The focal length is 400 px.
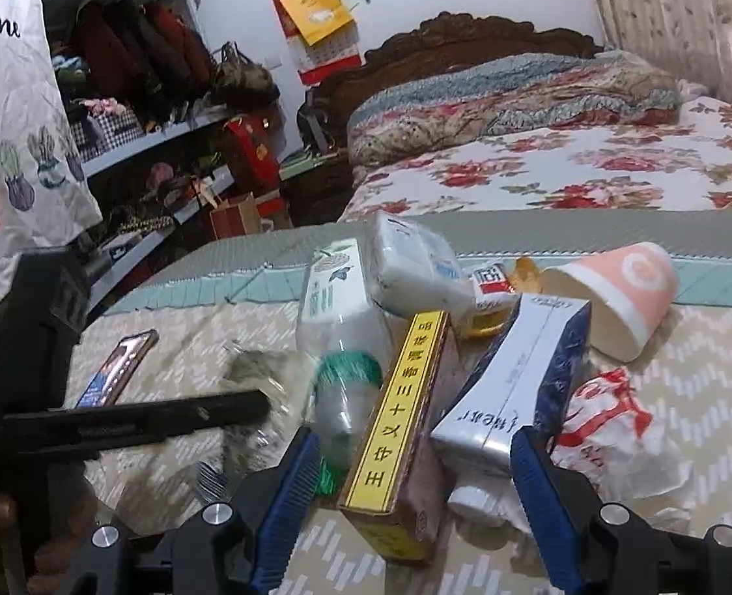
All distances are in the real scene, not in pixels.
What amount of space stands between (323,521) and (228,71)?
7.551 feet

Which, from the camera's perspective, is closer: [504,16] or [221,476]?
[221,476]

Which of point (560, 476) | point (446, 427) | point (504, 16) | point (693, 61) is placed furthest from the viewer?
point (504, 16)

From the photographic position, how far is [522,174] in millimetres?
875

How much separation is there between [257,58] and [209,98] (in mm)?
478

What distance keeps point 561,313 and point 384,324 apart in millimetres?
107

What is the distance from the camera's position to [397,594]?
0.485ft

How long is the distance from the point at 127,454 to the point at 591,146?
48.18 inches

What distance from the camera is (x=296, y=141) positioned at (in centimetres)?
233.7

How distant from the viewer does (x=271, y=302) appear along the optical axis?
1.476 feet

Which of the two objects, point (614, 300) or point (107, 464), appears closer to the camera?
point (614, 300)

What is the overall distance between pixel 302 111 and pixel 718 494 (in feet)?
8.06

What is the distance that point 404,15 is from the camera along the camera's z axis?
1916 mm

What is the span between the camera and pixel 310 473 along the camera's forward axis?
105 millimetres

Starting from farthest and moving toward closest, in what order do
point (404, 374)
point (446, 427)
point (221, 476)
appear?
point (221, 476)
point (404, 374)
point (446, 427)

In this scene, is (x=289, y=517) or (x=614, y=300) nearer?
(x=289, y=517)

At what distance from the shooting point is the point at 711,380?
0.587 feet

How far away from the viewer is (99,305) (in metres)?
1.07

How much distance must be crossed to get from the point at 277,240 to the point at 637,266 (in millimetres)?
557

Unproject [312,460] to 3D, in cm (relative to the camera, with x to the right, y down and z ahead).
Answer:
(-1.6, 4.6, 10.8)

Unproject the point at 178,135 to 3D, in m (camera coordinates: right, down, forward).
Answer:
(-0.896, -0.780, 1.656)

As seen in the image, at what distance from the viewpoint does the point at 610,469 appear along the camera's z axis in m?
0.11

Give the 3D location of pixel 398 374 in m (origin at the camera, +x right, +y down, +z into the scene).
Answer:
(0.015, 0.036, 0.189)
